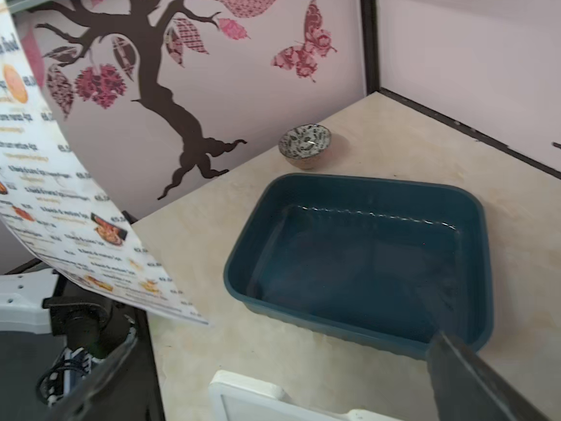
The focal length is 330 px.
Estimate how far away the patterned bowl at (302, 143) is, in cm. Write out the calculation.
True span ≈ 9.2 cm
Opposite edges: (288, 131), (321, 154)
Apparent span = √((321 - 288)² + (154 - 131)²) = 40 px
Distance = focal length × true span / apparent span = 330 × 9.2 / 40 = 75.9 cm
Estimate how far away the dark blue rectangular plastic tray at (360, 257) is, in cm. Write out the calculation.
True span ≈ 24.9 cm
Opposite edges: (353, 341), (371, 178)
Apparent span = √((371 - 353)² + (341 - 178)²) = 164 px
Distance = focal length × true span / apparent span = 330 × 24.9 / 164 = 50.1 cm
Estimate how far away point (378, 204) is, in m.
0.57
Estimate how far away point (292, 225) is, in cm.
61.0
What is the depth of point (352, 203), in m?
0.58
